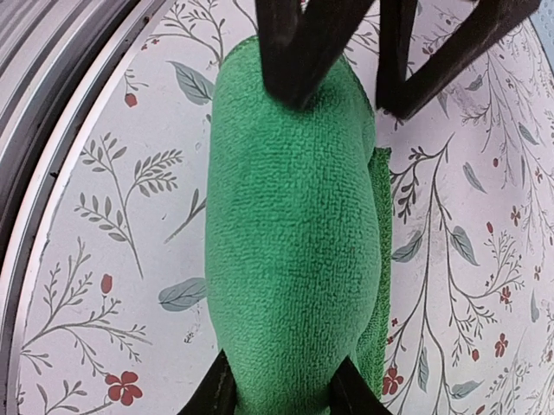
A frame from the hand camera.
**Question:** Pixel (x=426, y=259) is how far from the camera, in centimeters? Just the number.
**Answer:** 14.3

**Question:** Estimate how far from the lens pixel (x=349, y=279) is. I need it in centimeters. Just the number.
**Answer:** 7.1

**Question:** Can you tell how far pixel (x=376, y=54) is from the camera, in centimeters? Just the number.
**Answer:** 16.2

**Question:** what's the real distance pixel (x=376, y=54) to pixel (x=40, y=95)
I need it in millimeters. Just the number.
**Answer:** 201

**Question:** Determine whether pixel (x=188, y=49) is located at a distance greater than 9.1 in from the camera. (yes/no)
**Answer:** No.

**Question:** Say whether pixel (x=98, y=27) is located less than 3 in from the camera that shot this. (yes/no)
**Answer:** No.

